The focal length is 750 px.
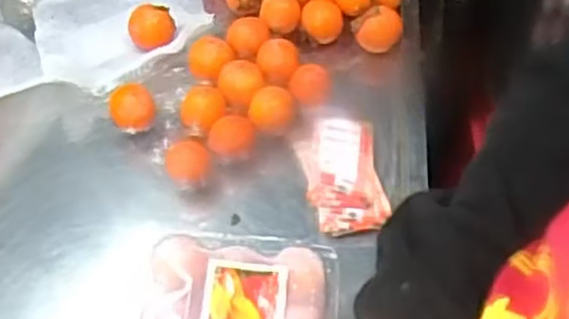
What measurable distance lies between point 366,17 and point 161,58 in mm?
210

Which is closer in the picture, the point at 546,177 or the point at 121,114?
the point at 546,177

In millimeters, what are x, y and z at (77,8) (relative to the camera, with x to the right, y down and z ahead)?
(-223, -163, 797)

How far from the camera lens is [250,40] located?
75.0 centimetres

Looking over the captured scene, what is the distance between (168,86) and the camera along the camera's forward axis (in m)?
0.751

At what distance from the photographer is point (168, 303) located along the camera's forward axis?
20.24 inches

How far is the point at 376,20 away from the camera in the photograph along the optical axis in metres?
0.755

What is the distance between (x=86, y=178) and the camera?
0.687 metres

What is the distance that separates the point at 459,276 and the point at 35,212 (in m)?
0.440

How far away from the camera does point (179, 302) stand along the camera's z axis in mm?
514

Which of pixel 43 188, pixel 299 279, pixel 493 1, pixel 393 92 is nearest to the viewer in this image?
pixel 299 279

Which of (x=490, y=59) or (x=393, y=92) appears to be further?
(x=490, y=59)

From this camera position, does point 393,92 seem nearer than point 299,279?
No

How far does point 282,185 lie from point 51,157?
22.2 cm

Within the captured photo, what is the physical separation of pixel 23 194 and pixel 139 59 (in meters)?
0.180

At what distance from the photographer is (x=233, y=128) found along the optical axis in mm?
673

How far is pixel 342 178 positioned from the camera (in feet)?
2.139

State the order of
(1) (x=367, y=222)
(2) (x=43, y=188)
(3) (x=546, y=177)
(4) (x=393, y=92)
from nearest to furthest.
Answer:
(3) (x=546, y=177) < (1) (x=367, y=222) < (2) (x=43, y=188) < (4) (x=393, y=92)

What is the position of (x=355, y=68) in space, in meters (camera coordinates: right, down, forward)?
(0.074, -0.095, 0.778)

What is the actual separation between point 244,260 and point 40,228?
0.240 m

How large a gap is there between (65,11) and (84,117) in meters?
0.124

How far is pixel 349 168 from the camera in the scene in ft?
2.180

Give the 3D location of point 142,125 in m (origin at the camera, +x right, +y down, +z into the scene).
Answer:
(-0.134, -0.032, 0.698)
